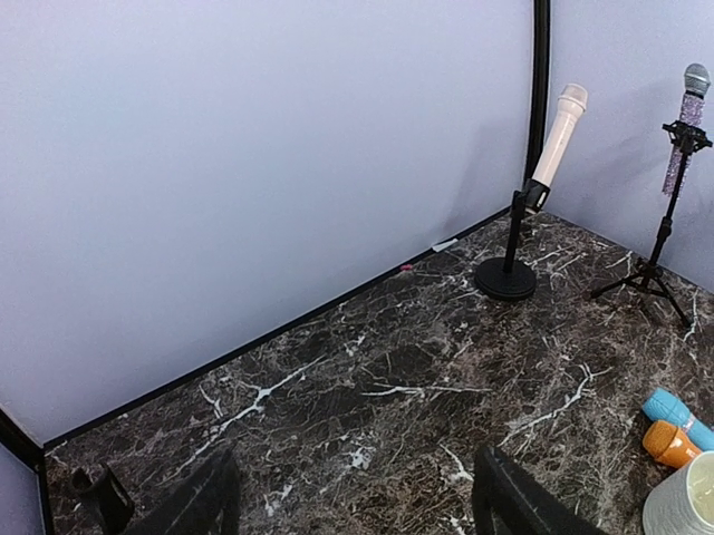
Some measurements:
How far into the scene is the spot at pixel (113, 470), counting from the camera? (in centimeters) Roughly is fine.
39 centimeters.
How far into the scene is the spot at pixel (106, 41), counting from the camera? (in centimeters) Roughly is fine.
30 centimeters.
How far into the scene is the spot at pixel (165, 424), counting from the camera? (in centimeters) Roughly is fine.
45 centimeters.
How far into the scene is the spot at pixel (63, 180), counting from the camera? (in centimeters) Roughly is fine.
34 centimeters.
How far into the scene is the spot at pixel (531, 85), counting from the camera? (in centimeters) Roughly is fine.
76 centimeters.
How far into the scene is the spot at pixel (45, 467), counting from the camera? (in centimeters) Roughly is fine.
38 centimeters.
